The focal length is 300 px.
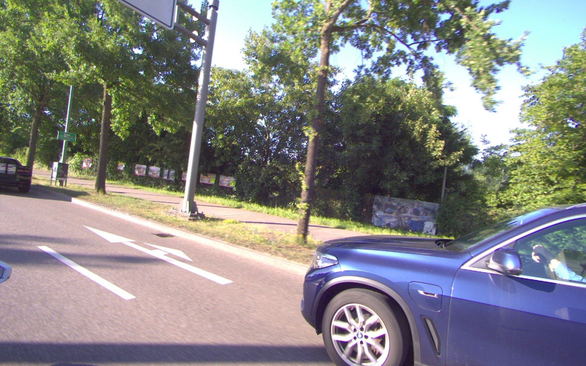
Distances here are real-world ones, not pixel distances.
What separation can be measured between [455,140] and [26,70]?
76.8 feet

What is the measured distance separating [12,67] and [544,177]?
27.4 meters

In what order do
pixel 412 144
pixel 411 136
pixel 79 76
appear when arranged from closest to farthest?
pixel 79 76 → pixel 411 136 → pixel 412 144

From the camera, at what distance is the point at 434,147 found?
14.9 metres

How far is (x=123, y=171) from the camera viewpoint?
25.3 metres

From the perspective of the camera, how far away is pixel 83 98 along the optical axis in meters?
18.8

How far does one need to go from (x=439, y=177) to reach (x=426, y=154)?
2.37 m

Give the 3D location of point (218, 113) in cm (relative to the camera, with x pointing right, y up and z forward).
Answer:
(-422, 422, 1690)

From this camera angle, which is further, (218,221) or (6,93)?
(6,93)

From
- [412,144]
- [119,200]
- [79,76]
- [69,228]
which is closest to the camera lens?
[69,228]

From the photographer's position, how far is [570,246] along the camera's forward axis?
2010 millimetres

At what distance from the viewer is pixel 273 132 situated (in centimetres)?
1995

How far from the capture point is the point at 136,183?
970 inches

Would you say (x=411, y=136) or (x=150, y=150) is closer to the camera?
(x=411, y=136)

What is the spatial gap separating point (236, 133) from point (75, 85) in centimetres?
763

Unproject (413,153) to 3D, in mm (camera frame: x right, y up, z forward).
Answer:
(6987, 2120, 17680)

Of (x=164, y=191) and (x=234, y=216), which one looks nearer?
(x=234, y=216)

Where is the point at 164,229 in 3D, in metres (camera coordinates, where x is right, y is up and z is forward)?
(-3.54, -1.00, 8.25)

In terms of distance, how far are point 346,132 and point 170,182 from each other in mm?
14916

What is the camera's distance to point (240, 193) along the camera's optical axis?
66.6ft

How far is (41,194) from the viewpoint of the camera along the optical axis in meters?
13.0

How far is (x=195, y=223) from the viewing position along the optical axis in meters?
9.22

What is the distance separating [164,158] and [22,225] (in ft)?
48.2
